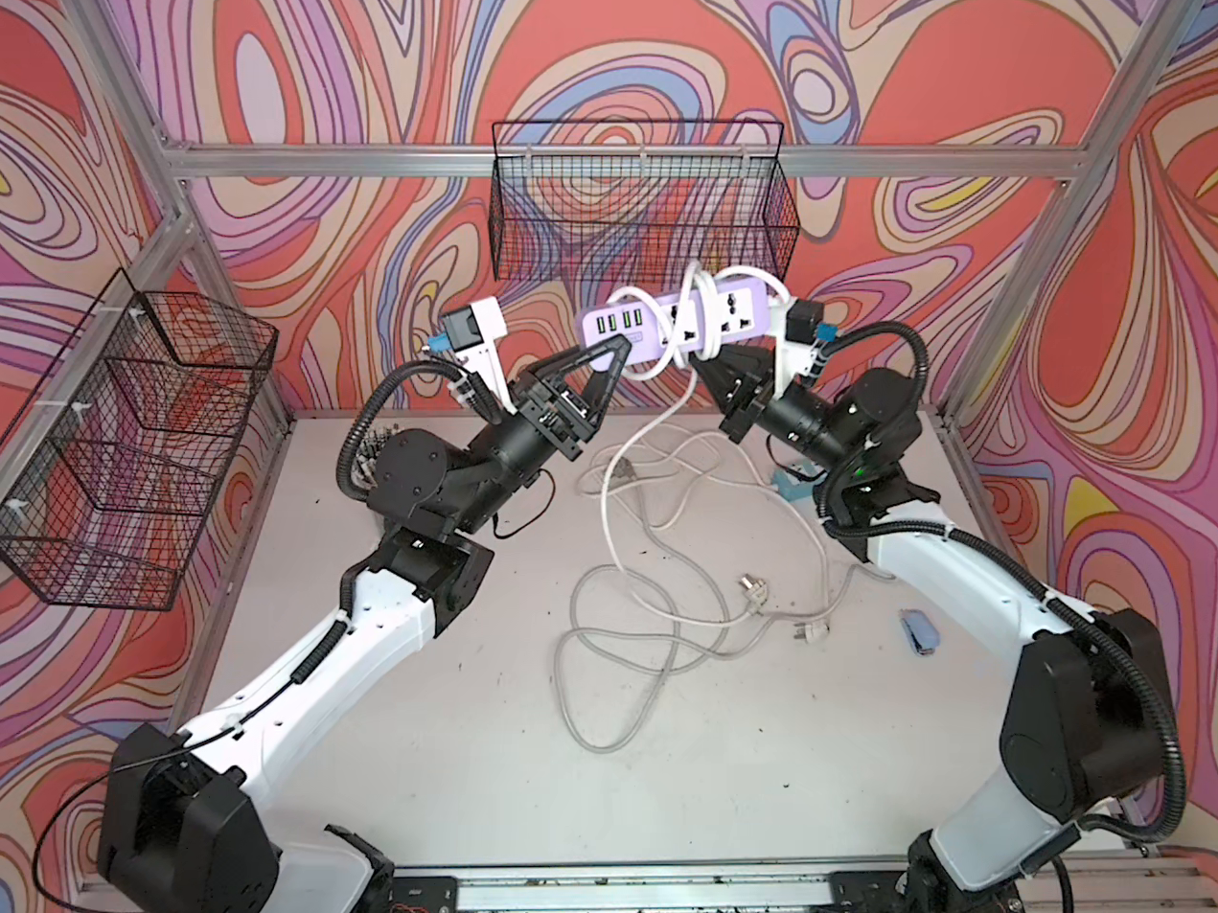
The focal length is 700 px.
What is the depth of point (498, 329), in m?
0.544
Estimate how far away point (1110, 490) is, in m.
0.889
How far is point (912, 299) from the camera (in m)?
1.101
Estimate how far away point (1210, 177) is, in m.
0.750
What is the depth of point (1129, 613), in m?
0.480
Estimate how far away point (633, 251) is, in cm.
104.0
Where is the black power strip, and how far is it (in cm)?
(666, 582), 101.2 cm
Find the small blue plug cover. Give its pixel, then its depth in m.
(919, 631), 0.934 m
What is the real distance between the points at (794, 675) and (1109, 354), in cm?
56.9
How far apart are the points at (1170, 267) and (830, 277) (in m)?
0.410
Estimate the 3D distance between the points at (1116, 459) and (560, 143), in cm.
81.4
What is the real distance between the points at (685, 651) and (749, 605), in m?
0.115
